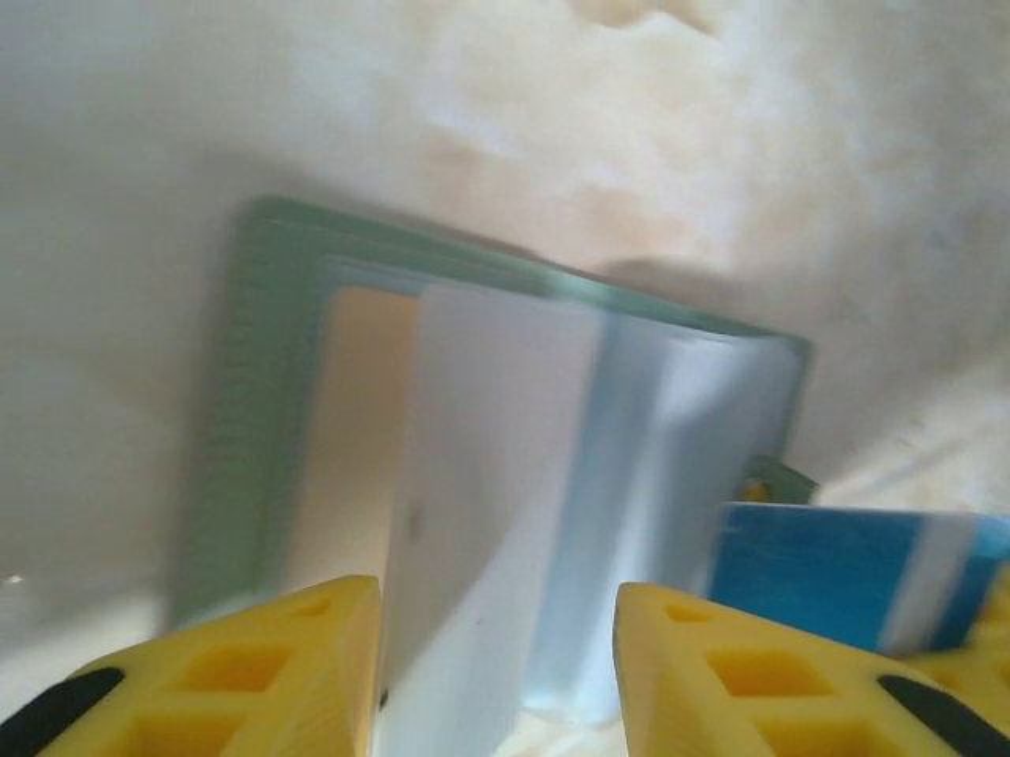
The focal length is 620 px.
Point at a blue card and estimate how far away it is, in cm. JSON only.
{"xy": [837, 576], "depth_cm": 11.6}
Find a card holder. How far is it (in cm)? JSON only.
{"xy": [254, 396], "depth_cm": 9.9}
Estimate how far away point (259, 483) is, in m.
0.104
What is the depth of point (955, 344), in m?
0.241
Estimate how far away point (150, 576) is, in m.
0.098
